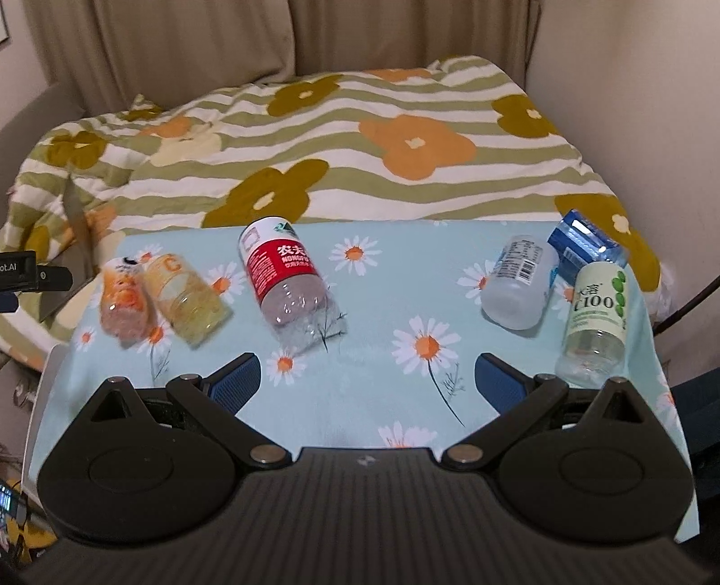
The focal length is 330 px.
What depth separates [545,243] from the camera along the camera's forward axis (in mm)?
279

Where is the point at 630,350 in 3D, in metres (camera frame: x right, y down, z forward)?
(0.263, 0.071, 0.251)

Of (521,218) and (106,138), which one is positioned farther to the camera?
(106,138)

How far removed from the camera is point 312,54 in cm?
112.8

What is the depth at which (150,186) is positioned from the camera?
0.780 metres

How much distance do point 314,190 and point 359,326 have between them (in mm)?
425

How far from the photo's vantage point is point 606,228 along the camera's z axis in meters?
0.438

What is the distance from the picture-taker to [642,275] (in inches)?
16.00

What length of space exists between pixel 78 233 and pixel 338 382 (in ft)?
2.485

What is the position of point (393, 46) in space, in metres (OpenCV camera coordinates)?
(0.115, -0.946, 1.124)

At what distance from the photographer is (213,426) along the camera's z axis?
0.064 meters

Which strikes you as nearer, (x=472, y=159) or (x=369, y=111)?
(x=472, y=159)

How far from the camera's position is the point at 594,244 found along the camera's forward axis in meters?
0.274

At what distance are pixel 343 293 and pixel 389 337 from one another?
0.065 meters

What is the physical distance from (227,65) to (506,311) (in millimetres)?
1371

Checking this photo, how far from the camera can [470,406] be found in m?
0.254

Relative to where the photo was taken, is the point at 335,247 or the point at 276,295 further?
the point at 335,247
